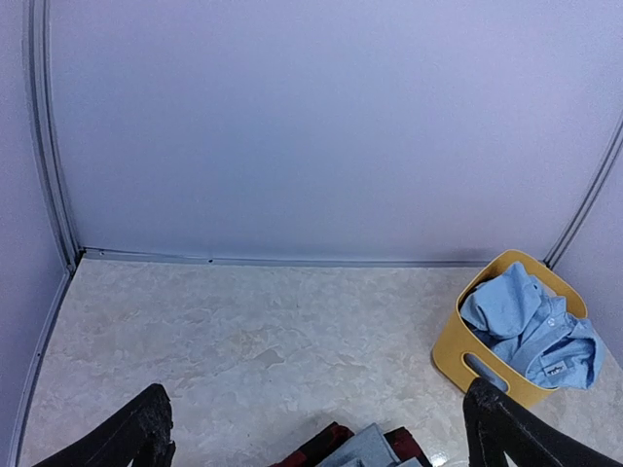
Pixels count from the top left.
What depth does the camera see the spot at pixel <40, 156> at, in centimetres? It's about 42.2 centimetres away.
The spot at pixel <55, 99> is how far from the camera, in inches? Roughly 15.4 inches.
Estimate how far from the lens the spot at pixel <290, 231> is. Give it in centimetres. It's roughly 61.7 centimetres from the lens.
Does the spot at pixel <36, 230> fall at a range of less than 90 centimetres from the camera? Yes
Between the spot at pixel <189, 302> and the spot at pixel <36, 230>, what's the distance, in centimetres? Straight line: 29.2 centimetres.
